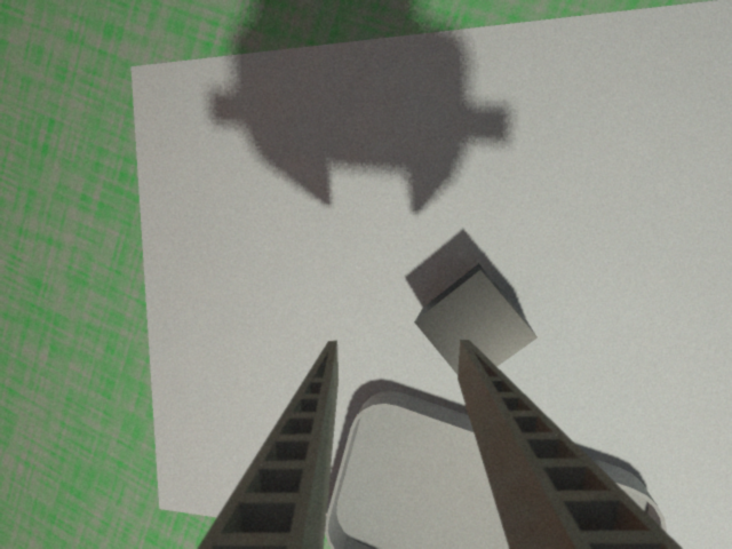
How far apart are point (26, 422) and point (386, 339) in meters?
0.313

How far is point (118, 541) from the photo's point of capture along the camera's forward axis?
35.7 cm

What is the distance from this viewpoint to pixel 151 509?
347 millimetres

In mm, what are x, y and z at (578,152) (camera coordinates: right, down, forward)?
(121, -69, 253)

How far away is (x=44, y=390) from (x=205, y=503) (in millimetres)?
162

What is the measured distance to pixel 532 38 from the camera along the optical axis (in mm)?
252

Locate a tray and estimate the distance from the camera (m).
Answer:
(424, 482), 0.290 m

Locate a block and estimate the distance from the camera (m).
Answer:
[475,319], 0.231 m

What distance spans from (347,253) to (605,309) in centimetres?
15.8

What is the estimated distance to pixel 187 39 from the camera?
0.300 metres

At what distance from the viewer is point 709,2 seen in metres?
0.231

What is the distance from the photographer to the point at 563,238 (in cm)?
25.9

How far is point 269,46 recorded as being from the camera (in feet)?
0.943

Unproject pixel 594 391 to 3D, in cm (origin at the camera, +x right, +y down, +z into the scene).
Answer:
(13.5, 7.0, 26.4)

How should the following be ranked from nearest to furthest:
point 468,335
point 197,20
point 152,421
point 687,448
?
point 468,335 → point 687,448 → point 197,20 → point 152,421

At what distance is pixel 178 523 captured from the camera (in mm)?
342

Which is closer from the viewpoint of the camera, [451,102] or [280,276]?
[451,102]

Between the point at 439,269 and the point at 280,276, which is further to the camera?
the point at 280,276

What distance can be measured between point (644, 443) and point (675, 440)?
1.6 centimetres
